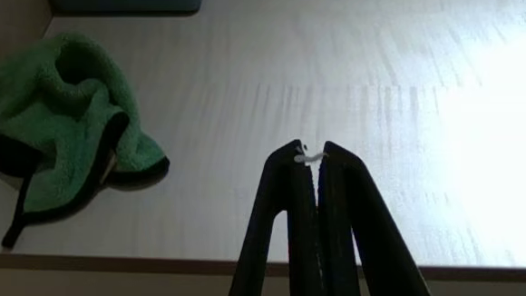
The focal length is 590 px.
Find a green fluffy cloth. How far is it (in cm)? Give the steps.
Location: (73, 146)
Edges: (16, 55), (85, 203)
Apparent span = √((85 - 16)² + (203 - 55)²) = 163 px
Real span ≈ 13.1 cm
Distance from the camera = focal length × real span / apparent span = 590 × 13.1 / 163 = 47.4 cm
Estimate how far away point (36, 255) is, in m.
0.431
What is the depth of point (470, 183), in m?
0.469
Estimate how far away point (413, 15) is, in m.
0.628
